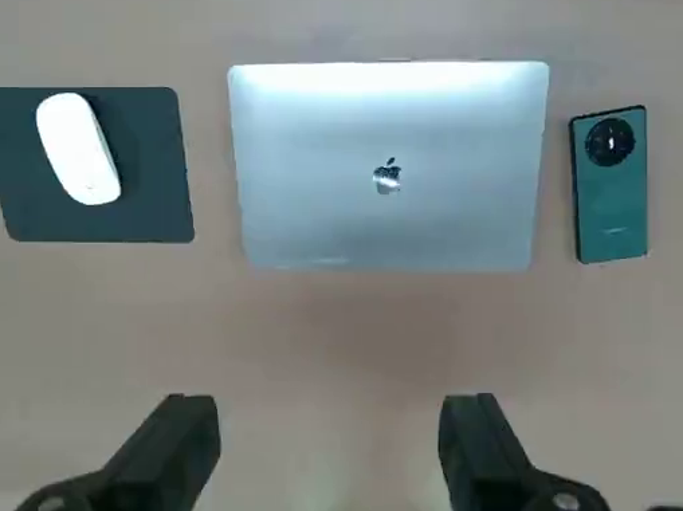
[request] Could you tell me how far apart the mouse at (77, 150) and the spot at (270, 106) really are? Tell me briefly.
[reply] Approximately 196 mm.
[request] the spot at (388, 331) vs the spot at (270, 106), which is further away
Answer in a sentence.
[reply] The spot at (388, 331) is more distant.
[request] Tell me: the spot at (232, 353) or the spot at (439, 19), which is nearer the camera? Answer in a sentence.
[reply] The spot at (439, 19) is in front.
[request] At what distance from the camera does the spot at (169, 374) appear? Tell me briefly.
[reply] Roughly 642 mm.
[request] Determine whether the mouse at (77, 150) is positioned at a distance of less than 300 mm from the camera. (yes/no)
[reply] no
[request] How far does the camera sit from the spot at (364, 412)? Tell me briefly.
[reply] 643 mm, roughly.
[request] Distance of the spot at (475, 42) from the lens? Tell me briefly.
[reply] Maybe 480 mm.
